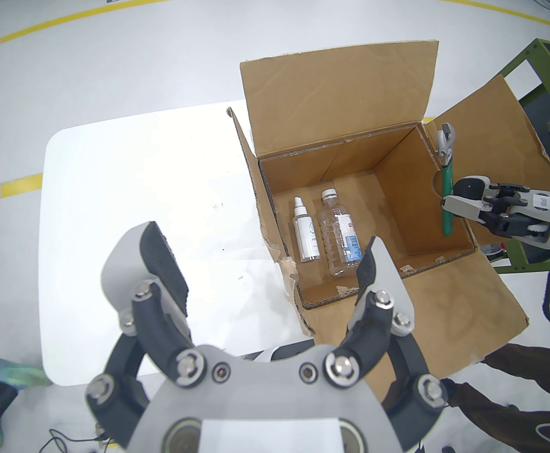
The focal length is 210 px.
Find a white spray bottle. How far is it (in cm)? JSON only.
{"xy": [307, 233], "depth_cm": 41.6}
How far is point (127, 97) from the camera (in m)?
1.214
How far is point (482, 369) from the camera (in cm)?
98.0
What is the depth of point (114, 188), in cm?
45.9
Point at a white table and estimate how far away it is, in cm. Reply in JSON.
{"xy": [151, 171], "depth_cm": 47.3}
